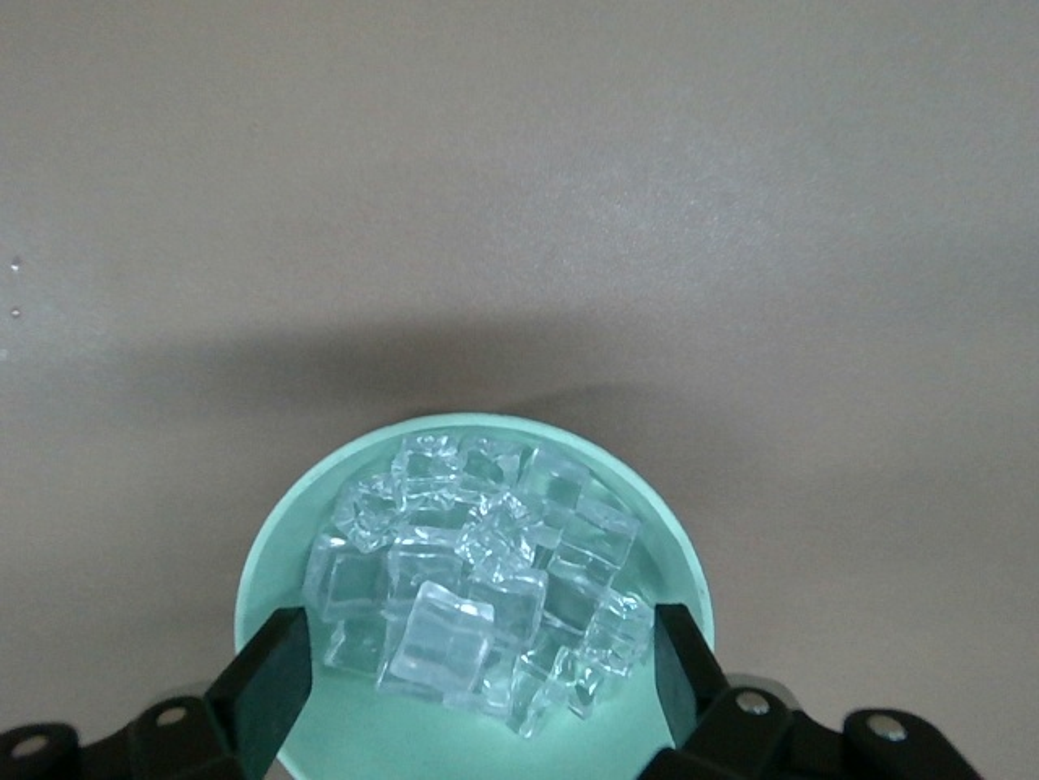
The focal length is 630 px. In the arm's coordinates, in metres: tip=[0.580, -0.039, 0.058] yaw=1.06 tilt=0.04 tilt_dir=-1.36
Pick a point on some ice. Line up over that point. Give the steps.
Ice: pixel (448, 632)
Going straight down, the gripper lands at: (491, 561)
Offset right in the image ≈ -0.014 m
Offset up in the image ≈ -0.025 m
Image right, in the arm's axes = (cos(yaw), sin(yaw)) = (cos(1.06), sin(1.06)) = (0.489, 0.872)
Image up, in the arm's axes = (-sin(yaw), cos(yaw)) = (-0.872, 0.489)
Move = offset right * image right + offset up * image up = -0.014 * (0.489, 0.872) + (-0.025) * (-0.872, 0.489) = (0.015, -0.024) m
New position = tip + move = (0.580, -0.039) + (0.015, -0.024) = (0.595, -0.063) m
Length of the move = sqrt(0.015^2 + (-0.024)^2) = 0.028 m
Lined up before the move (within 0.02 m)? 0.028 >= 0.02, so no
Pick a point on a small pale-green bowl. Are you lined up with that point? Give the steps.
Small pale-green bowl: pixel (354, 732)
Going straight down, the gripper lands at: (491, 561)
Offset right in the image ≈ -0.044 m
Offset up in the image ≈ -0.054 m
Image right, in the arm's axes = (cos(yaw), sin(yaw)) = (cos(1.06), sin(1.06)) = (0.489, 0.872)
Image up, in the arm's axes = (-sin(yaw), cos(yaw)) = (-0.872, 0.489)
Move = offset right * image right + offset up * image up = -0.044 * (0.489, 0.872) + (-0.054) * (-0.872, 0.489) = (0.026, -0.065) m
New position = tip + move = (0.580, -0.039) + (0.026, -0.065) = (0.606, -0.104) m
Length of the move = sqrt(0.026^2 + (-0.065)^2) = 0.070 m
Lined up (within 0.02 m)? 0.070 >= 0.02, so no
